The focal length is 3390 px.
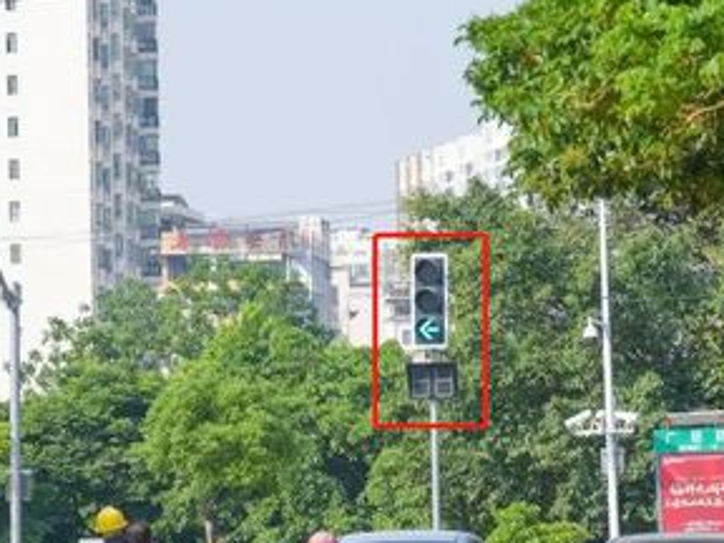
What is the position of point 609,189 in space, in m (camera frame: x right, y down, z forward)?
(1.89, -0.62, 26.01)

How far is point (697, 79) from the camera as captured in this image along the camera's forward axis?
21069mm

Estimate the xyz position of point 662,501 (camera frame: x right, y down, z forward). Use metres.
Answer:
(5.02, 3.85, 56.85)

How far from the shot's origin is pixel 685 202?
2705cm

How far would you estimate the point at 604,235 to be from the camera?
258 feet

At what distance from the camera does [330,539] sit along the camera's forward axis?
25.3 meters

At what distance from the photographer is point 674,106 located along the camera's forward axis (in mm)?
21768

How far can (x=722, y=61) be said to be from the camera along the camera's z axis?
787 inches

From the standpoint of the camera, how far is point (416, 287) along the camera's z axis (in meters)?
43.0

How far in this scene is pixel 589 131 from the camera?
2446 cm

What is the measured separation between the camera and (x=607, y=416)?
74.4 meters

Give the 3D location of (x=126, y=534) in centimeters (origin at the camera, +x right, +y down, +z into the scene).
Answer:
(-155, 173, 2225)
